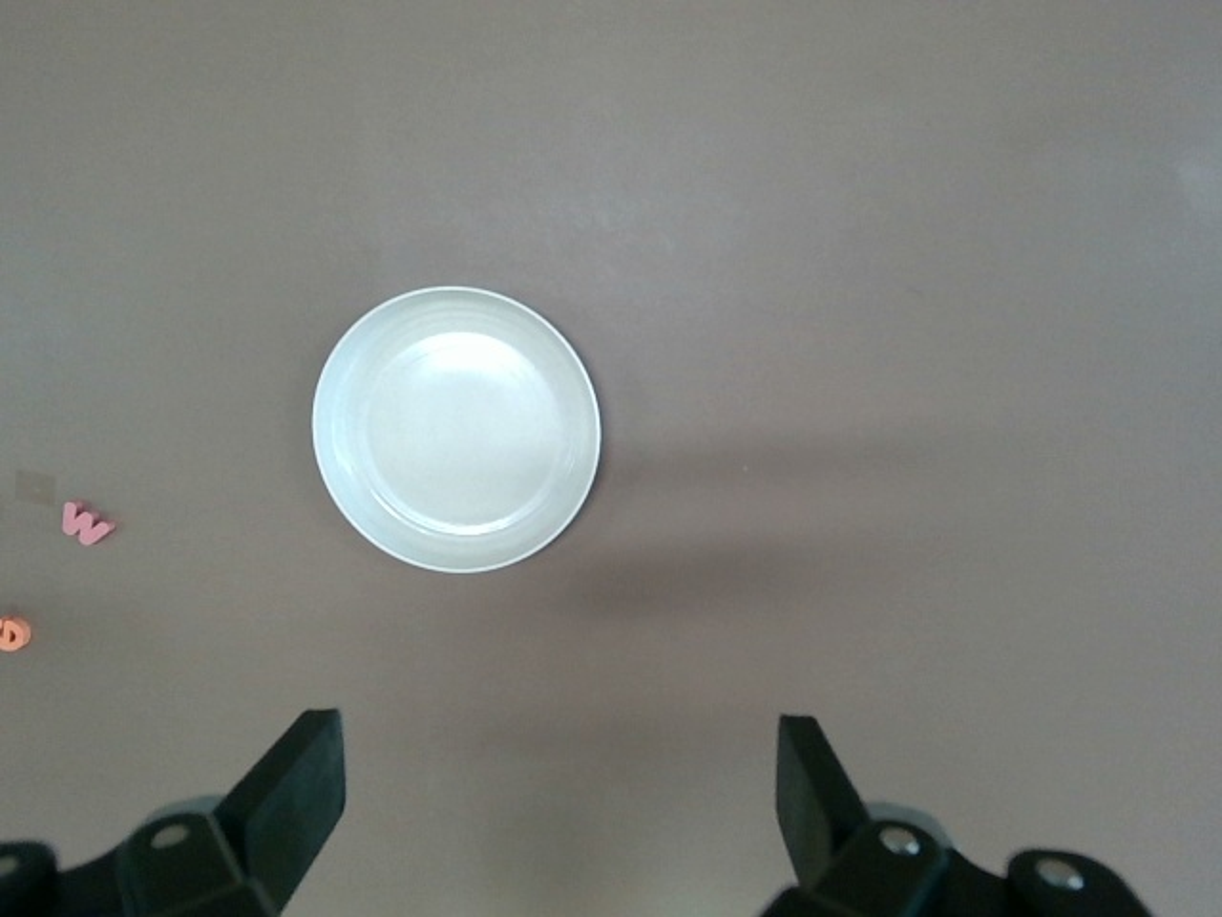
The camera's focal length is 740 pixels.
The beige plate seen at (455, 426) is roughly 200mm across.
